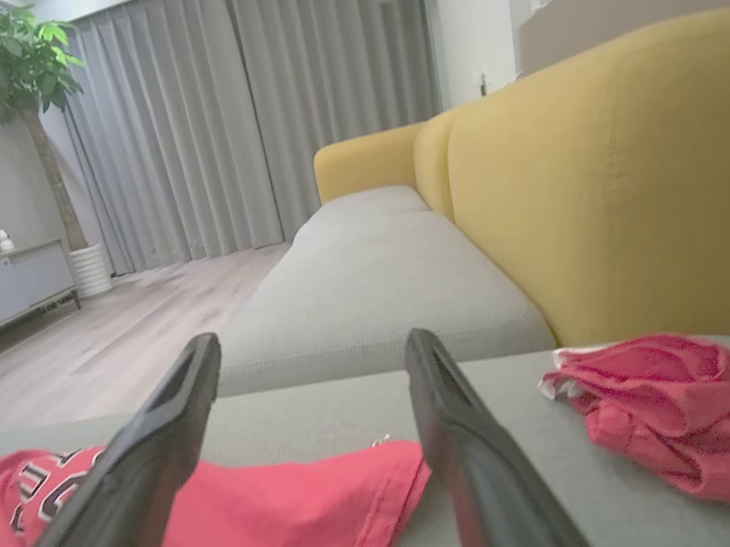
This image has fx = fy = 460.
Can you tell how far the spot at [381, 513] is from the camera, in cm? 26.5 cm.
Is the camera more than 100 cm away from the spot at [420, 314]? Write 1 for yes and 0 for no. 0
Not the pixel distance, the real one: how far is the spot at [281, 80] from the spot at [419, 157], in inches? 74.8 in.
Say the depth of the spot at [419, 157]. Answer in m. 2.352 m.
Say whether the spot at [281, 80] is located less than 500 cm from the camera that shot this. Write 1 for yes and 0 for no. 1
